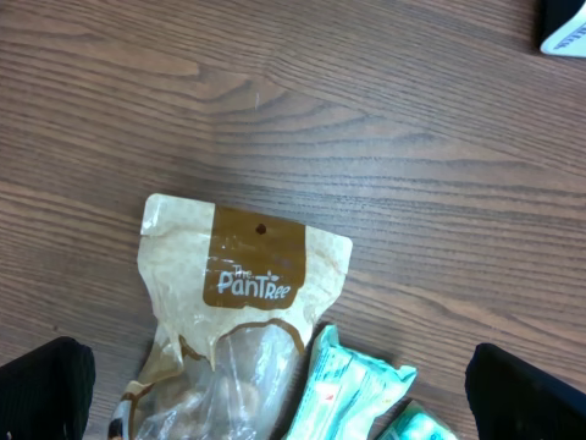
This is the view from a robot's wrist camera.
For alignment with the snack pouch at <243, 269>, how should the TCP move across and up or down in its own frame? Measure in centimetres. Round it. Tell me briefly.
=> Go 2 cm to the left and 7 cm down.
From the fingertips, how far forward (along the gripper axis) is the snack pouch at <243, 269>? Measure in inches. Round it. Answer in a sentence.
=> Along where the gripper points, the separation between its tips and the snack pouch at <243, 269> is 6 in.
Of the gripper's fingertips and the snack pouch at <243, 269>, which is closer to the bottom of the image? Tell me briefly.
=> The gripper's fingertips are nearer the bottom of the image than the snack pouch at <243, 269>.
